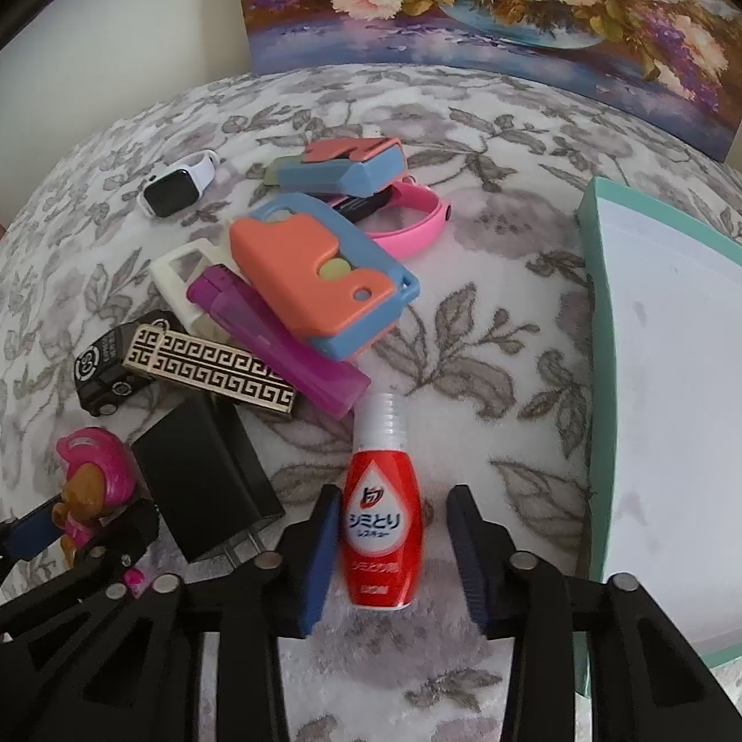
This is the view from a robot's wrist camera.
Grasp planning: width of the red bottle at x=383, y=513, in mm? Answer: 25 mm.
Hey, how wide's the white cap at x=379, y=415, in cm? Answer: 1.8 cm.
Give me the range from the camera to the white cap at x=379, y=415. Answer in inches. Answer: 4.8 in.
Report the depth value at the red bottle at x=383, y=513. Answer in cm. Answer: 10.8 cm.
